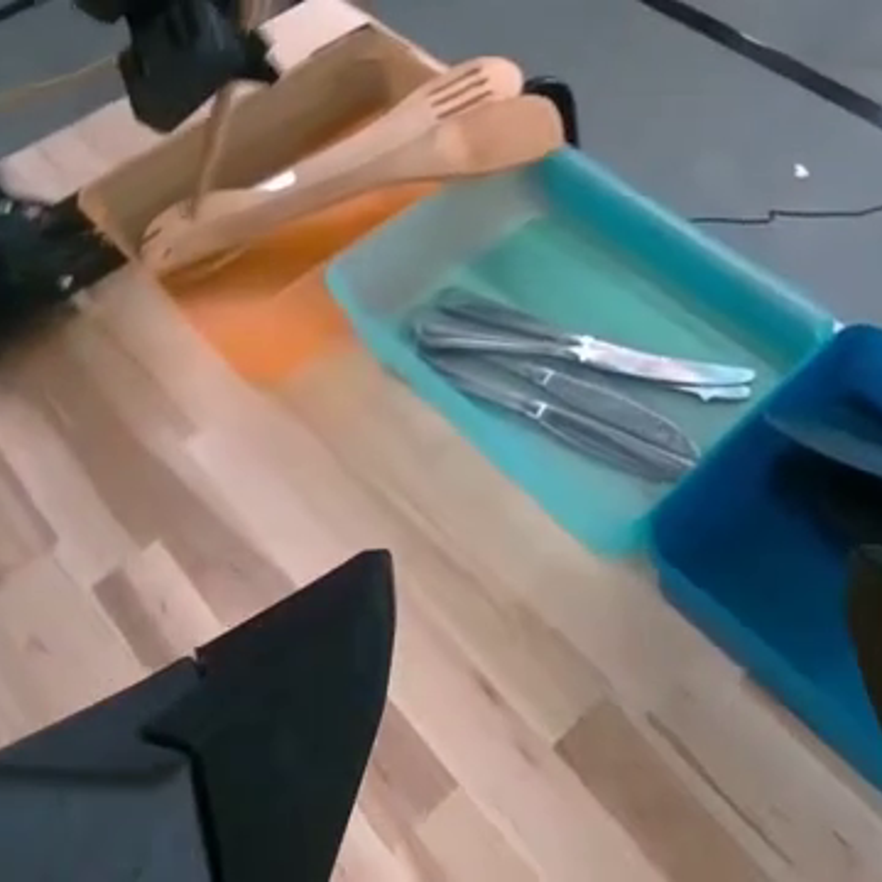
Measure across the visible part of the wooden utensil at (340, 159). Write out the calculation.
True span ≈ 28.2 cm
Edge pixels: (163, 214), (542, 98)
Span in pixels = √((542 - 163)² + (214 - 98)²) = 396 px
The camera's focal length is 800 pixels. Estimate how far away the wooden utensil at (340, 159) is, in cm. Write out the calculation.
Distance = focal length · true span / span in pixels = 800 · 28.2 / 396 = 57.0 cm
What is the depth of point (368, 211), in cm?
60.2
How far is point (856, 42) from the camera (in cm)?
205.4
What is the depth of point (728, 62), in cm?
204.0
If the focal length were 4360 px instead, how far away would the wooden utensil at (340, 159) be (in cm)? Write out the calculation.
Distance = focal length · true span / span in pixels = 4360 · 28.2 / 396 = 310.5 cm
